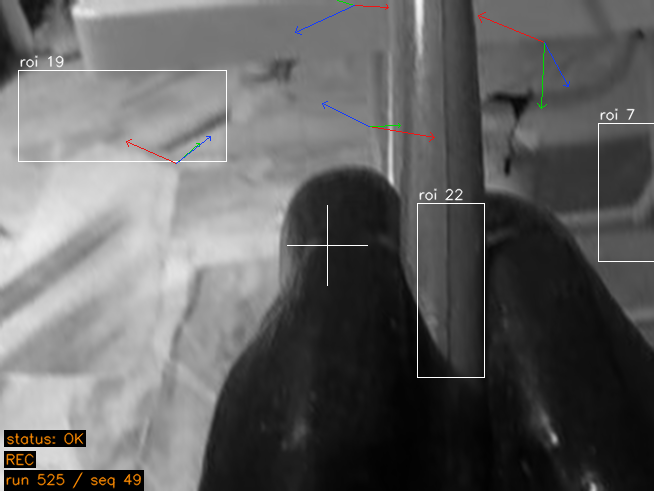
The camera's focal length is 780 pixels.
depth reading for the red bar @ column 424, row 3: 9.1 cm
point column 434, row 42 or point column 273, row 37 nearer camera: point column 434, row 42
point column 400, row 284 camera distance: 7.4 cm
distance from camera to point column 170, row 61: 48.7 cm
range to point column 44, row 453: 116.2 cm
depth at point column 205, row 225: 153.9 cm
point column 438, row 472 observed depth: 6.7 cm
